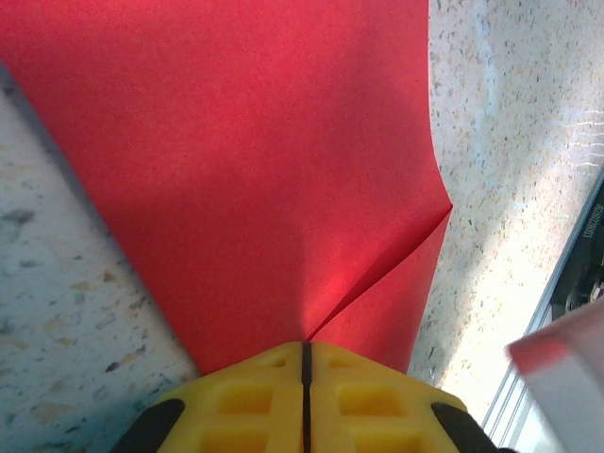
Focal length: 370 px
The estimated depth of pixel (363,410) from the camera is 2.8 inches.
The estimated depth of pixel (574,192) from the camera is 11.1 inches.
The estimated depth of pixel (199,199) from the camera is 2.7 inches.
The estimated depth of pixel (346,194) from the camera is 3.8 inches.
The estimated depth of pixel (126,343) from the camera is 2.6 inches.
